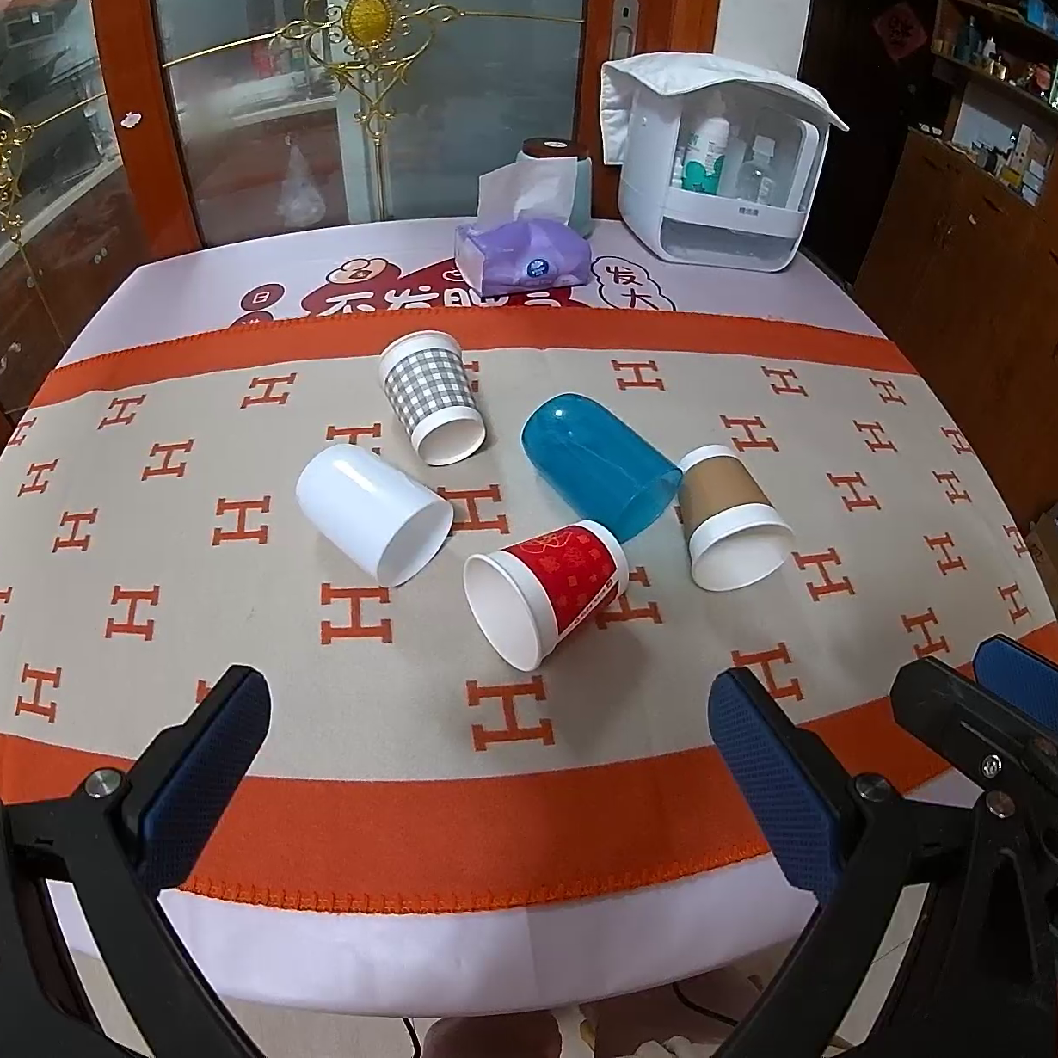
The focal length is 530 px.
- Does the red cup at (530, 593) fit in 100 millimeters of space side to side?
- yes
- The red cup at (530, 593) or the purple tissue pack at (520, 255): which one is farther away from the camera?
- Looks like the purple tissue pack.
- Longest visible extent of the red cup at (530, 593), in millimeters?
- Roughly 95 millimeters at its longest.
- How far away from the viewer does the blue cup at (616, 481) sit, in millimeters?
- Approximately 324 millimeters.
